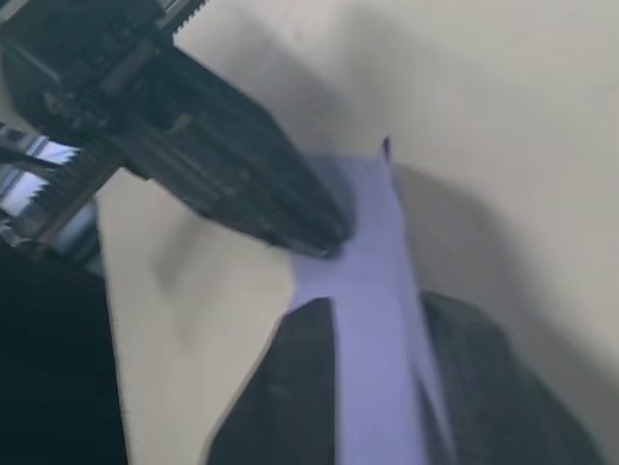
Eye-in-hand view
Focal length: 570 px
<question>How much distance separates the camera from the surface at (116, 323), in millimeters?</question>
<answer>Depth: 205 millimeters.</answer>
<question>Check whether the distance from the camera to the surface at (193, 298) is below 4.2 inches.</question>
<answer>No.</answer>
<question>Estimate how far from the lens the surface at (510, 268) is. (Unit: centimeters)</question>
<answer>Roughly 12 centimeters.</answer>
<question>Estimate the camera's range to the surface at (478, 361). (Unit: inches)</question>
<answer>I'd estimate 3 inches.</answer>
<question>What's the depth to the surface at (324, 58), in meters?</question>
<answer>Its depth is about 0.20 meters.</answer>
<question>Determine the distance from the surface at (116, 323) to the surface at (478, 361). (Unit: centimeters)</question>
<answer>About 16 centimeters.</answer>
